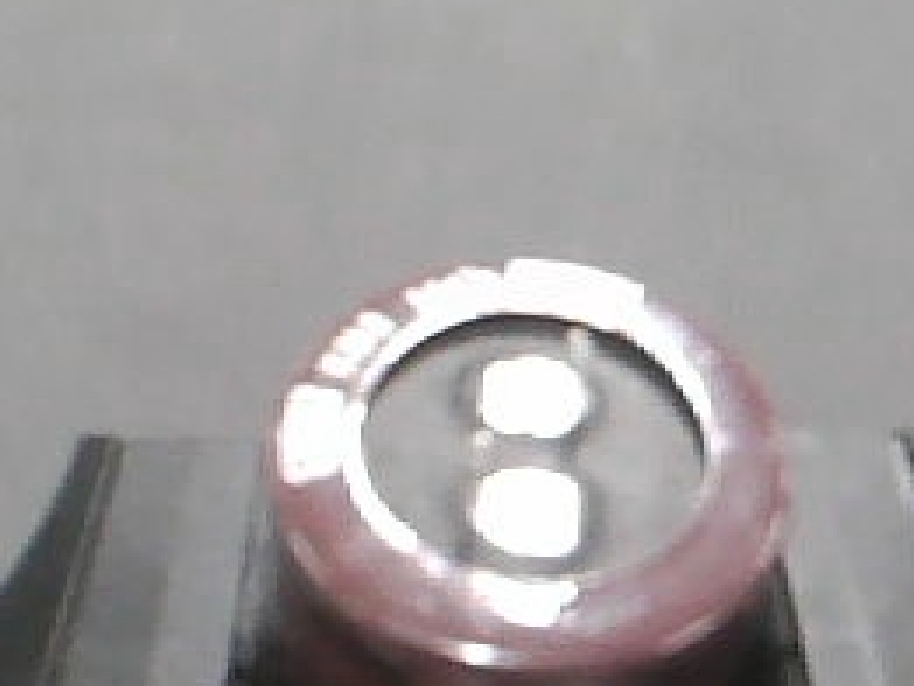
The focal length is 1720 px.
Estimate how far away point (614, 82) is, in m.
0.724
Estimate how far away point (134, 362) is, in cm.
56.7
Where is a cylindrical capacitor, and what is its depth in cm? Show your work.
Position in the image: (523, 470)
Opposite edges: (274, 623), (751, 623)
Span in the image = 751 - 274 = 477 px
Real span ≈ 2.6 cm
Depth = focal length · real span / span in the image = 1720 · 2.6 / 477 = 9.4 cm
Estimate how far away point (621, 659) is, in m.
0.091
